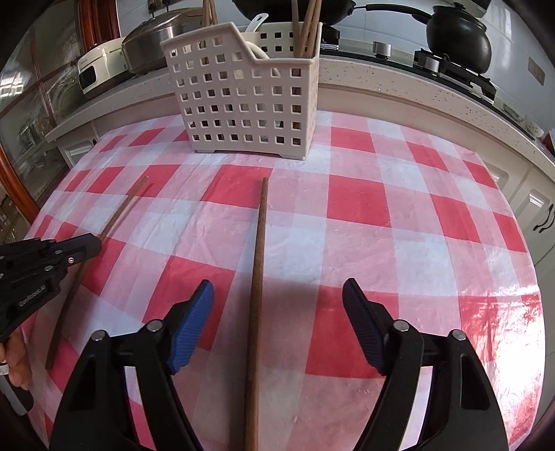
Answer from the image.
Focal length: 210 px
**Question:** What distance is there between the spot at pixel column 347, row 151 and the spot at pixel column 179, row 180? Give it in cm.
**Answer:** 19.2 cm

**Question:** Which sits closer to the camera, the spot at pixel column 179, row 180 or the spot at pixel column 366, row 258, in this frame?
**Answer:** the spot at pixel column 366, row 258

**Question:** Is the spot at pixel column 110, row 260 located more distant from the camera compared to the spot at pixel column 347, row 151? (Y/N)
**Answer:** N

